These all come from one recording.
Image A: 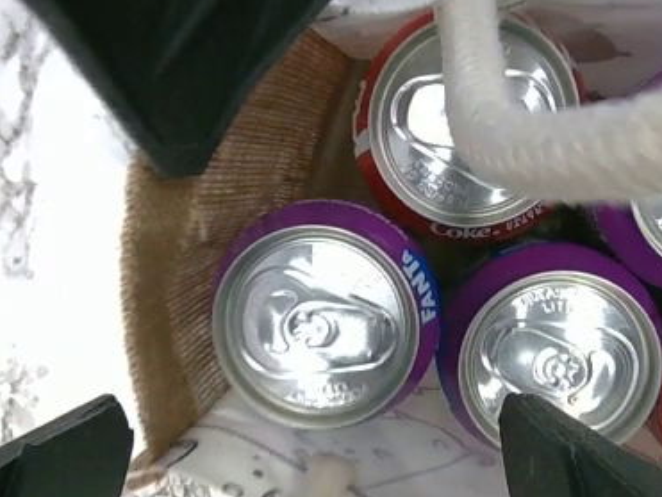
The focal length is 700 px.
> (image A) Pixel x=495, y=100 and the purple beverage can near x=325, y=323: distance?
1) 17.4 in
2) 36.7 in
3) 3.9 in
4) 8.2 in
3) 3.9 in
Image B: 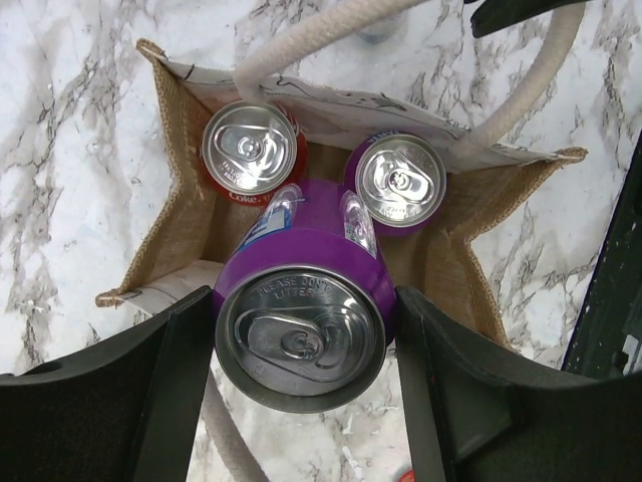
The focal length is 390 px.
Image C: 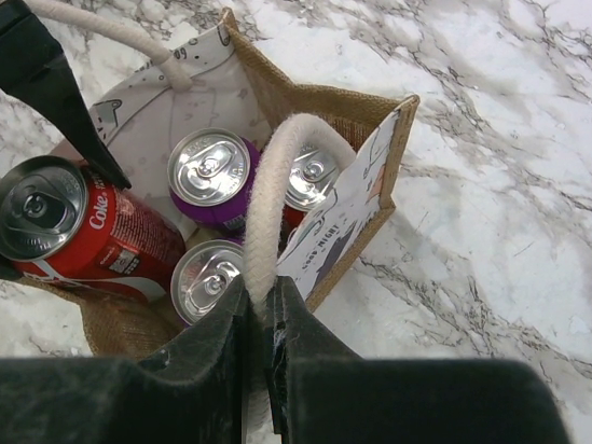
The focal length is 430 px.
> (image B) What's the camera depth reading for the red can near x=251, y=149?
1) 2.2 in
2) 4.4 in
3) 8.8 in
3) 8.8 in
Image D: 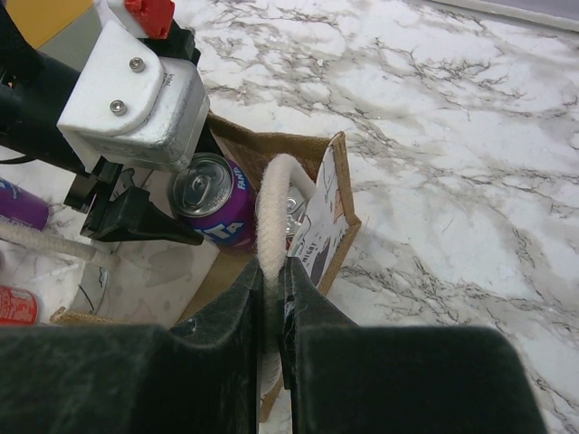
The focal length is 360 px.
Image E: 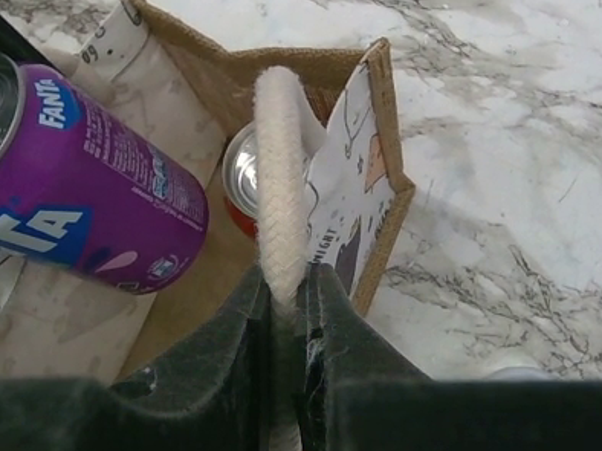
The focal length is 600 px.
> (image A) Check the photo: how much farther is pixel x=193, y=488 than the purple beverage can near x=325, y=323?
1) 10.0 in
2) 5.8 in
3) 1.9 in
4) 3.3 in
2) 5.8 in
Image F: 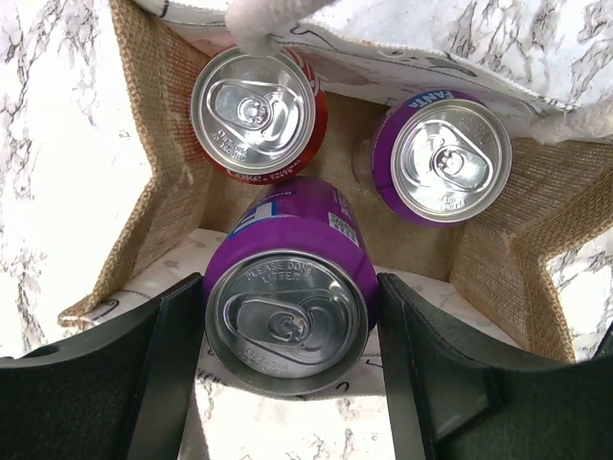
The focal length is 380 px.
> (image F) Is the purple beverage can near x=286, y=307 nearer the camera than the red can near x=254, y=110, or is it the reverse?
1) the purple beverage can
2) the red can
1) the purple beverage can
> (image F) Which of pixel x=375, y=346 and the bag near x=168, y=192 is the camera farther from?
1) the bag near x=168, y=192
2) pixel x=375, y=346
2) pixel x=375, y=346
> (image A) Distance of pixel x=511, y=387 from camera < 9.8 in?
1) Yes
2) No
1) Yes
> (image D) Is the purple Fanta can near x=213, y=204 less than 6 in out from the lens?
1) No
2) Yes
1) No
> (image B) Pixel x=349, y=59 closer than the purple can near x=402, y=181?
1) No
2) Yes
1) No
